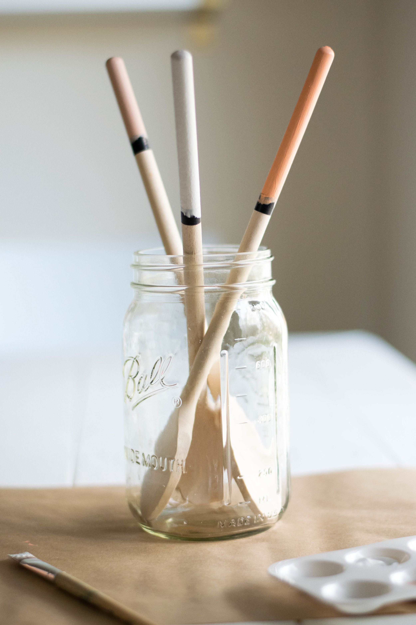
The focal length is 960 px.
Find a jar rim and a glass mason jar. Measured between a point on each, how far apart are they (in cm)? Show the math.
Jar rim: pixel (206, 259), depth ≈ 58.3 cm
Glass mason jar: pixel (212, 410), depth ≈ 56.1 cm
Gap across the image ≈ 9.0 cm
Depth gap = 58.3 - 56.1 = 2.2 cm
Total distance = √(gap across the image² + depth gap²) = √(9.0² + 2.2²) = 9.3 cm
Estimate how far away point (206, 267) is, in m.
0.562
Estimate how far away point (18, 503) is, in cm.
62.9
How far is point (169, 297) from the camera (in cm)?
57.8
